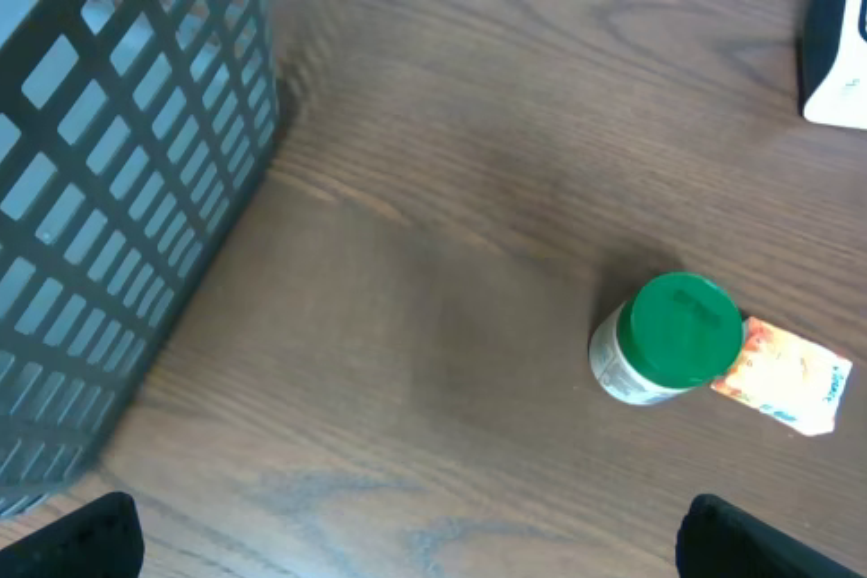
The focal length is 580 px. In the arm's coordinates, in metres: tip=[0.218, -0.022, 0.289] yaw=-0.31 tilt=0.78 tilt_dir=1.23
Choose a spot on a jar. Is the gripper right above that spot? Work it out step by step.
Jar: at (665, 342)
Going straight down, the gripper lands at: (388, 519)
Offset right in the image ~ 0.155 m
Offset up in the image ~ 0.097 m
Image right, in the arm's axes = (cos(yaw), sin(yaw)) = (cos(-0.31), sin(-0.31)) = (0.952, -0.305)
Image up, in the arm's axes = (-sin(yaw), cos(yaw)) = (0.305, 0.952)
Move = offset right * image right + offset up * image up = 0.155 * (0.952, -0.305) + 0.097 * (0.305, 0.952) = (0.177, 0.045) m
Target = tip + move = (0.218, -0.022) + (0.177, 0.045) = (0.395, 0.023) m
Length of the move = sqrt(0.177**2 + 0.045**2) = 0.183 m
Lined up (within 0.02 m)? 0.183 >= 0.02, so no
